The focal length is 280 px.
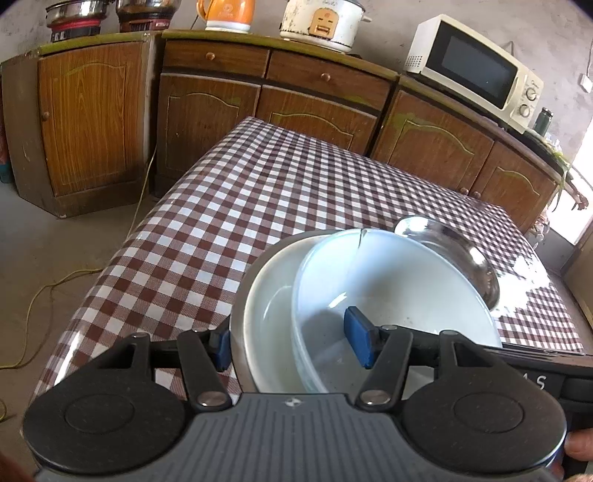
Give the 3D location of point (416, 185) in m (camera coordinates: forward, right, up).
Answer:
(0.628, 0.300, 0.165)

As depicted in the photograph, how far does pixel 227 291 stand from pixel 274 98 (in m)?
0.693

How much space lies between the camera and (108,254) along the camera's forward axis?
77.1 centimetres

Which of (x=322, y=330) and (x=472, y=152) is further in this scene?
(x=472, y=152)

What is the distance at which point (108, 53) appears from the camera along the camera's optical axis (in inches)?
21.17

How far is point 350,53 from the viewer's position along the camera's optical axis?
3.099 feet

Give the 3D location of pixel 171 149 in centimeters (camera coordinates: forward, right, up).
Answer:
(89.6, -45.7, 37.6)

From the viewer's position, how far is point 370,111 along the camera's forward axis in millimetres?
737

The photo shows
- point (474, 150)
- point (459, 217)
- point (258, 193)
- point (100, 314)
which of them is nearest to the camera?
point (100, 314)

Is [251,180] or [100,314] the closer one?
[100,314]

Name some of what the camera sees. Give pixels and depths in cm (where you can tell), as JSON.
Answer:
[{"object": "white plate", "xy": [270, 315], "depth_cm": 10.8}, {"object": "cracked white bowl", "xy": [389, 289], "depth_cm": 16.6}, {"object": "microwave", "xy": [474, 70], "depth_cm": 60.9}, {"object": "rice cooker", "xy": [322, 22], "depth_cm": 64.3}, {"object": "checked table", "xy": [259, 207], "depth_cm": 39.7}, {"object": "yellow cable", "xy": [53, 285]}]

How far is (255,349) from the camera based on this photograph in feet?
0.320

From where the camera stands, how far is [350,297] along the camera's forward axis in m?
0.161

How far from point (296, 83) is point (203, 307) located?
2.376 feet

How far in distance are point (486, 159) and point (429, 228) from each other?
1.825 ft

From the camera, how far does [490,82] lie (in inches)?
24.12

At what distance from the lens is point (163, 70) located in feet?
2.307

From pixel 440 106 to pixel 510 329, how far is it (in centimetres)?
65.7
